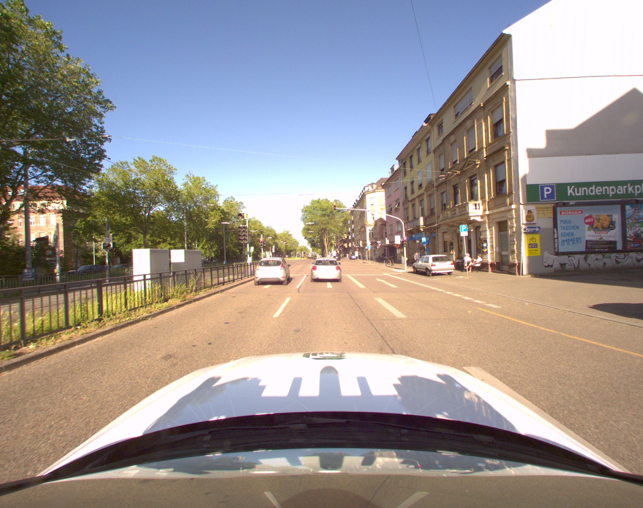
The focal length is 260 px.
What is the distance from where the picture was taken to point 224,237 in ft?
214

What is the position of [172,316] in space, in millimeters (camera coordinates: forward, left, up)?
(6541, 3756, -1565)

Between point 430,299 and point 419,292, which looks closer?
point 430,299

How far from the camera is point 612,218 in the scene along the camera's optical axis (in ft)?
48.8

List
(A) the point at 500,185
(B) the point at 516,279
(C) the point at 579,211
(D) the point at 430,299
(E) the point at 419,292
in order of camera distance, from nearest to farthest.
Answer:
(D) the point at 430,299
(E) the point at 419,292
(B) the point at 516,279
(C) the point at 579,211
(A) the point at 500,185

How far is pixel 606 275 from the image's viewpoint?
13.4 m

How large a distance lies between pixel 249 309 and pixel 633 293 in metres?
12.6

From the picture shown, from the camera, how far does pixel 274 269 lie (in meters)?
13.3

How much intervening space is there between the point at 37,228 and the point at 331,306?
86.0 meters

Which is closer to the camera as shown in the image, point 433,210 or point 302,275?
point 302,275

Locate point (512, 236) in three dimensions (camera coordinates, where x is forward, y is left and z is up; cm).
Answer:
(1567, -1145, 105)

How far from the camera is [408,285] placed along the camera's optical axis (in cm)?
1326

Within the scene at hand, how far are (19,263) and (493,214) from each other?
35789 millimetres

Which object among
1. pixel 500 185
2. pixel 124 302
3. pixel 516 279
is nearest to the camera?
pixel 124 302

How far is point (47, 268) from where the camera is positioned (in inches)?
822

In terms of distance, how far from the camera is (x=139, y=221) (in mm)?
41699

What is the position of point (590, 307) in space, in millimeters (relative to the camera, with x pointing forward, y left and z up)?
(7379, -7587, -1501)

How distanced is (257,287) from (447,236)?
1726 centimetres

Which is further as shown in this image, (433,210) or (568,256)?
(433,210)

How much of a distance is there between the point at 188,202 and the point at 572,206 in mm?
52908

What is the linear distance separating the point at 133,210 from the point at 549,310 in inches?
1737

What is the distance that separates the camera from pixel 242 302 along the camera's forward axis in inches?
331

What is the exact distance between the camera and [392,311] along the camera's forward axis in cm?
721
